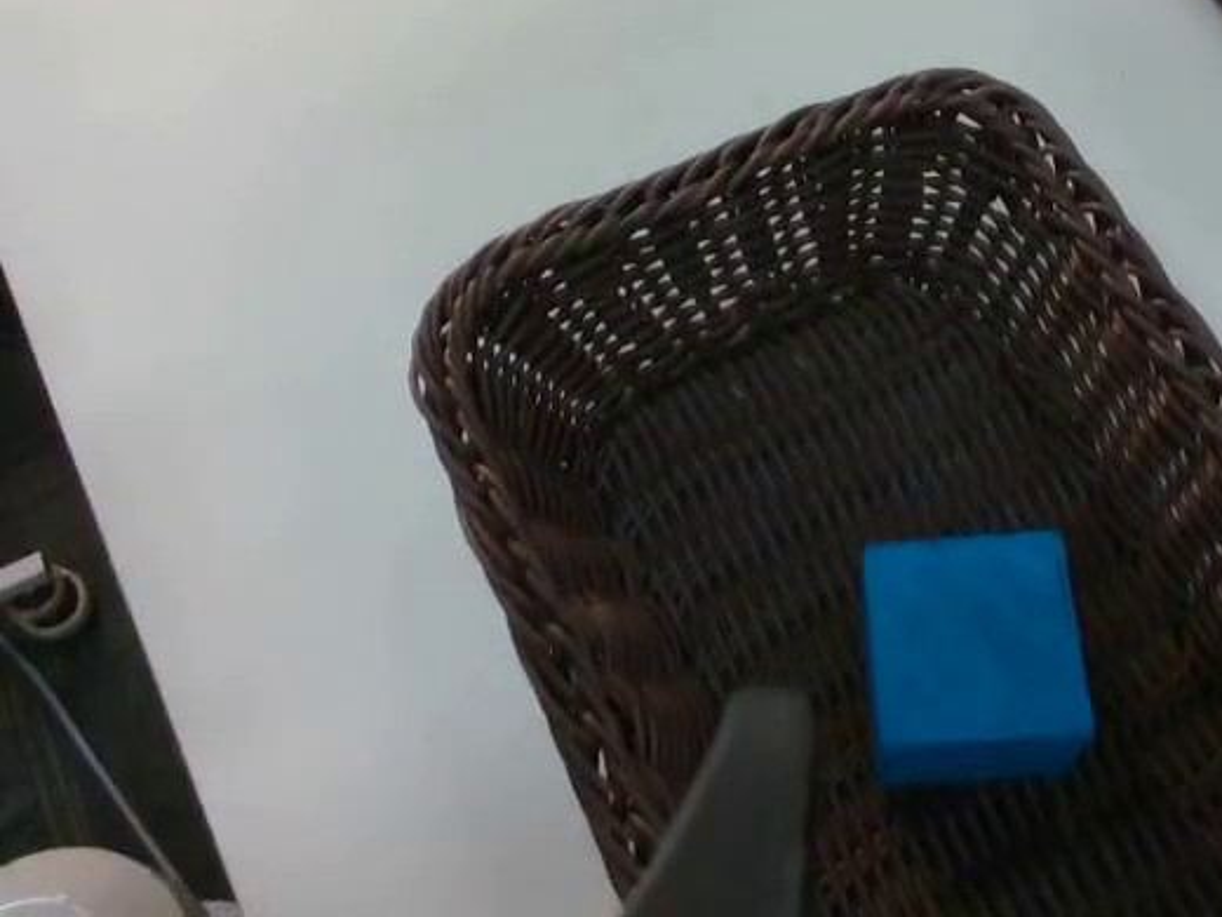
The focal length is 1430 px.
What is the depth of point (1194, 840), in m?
0.362
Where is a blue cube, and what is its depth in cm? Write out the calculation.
Position in the image: (974, 640)
Edges: (969, 536), (988, 780)
Span in the image = √((988 − 969)² + (780 − 536)²) = 245 px
Real span ≈ 6.3 cm
Distance = focal length × real span / span in the image = 1430 × 6.3 / 245 = 36.8 cm
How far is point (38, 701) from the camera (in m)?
1.183
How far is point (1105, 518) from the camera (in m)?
0.401
